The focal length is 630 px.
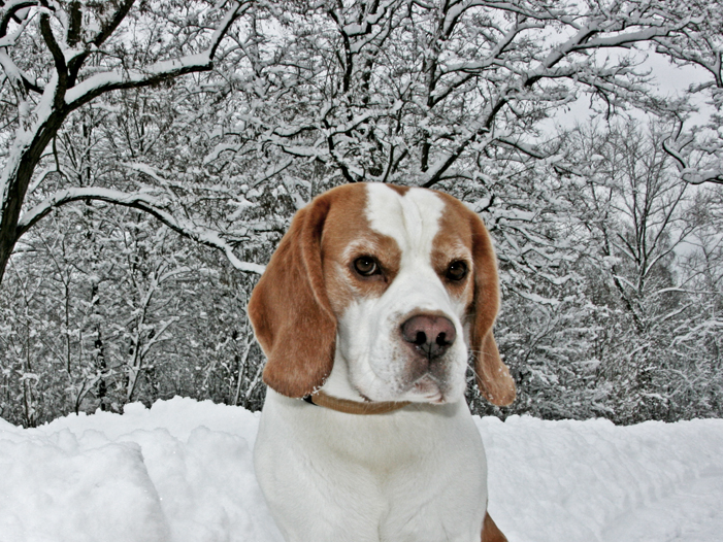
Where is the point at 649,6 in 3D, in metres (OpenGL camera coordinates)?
(4.28, 3.96, -9.90)

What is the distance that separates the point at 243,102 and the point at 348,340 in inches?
326

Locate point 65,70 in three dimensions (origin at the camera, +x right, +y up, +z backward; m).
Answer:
(-3.52, 2.39, -7.24)

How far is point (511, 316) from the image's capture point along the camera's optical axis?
17479 millimetres

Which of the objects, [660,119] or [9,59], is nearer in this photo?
[9,59]

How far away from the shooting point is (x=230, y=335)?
46.5ft

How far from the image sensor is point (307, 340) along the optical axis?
208 cm

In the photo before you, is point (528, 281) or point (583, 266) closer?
point (528, 281)

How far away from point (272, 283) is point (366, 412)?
1.84ft

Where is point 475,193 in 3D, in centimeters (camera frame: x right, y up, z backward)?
(186, 128, -1059)

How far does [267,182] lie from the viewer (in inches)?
383

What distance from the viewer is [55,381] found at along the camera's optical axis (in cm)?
1548

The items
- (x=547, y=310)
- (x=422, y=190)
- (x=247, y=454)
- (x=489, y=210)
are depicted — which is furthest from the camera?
(x=547, y=310)

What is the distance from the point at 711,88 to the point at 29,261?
52.5ft

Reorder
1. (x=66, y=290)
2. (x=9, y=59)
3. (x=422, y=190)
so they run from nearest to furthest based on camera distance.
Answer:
(x=422, y=190) → (x=9, y=59) → (x=66, y=290)

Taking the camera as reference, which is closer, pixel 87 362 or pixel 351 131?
pixel 351 131

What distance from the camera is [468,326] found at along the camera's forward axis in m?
2.37

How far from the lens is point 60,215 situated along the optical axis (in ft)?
39.9

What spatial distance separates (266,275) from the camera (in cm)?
231

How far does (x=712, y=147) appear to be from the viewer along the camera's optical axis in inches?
607

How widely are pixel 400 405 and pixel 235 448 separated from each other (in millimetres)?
2219

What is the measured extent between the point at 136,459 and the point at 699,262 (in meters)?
28.1

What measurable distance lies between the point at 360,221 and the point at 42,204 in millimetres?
7284
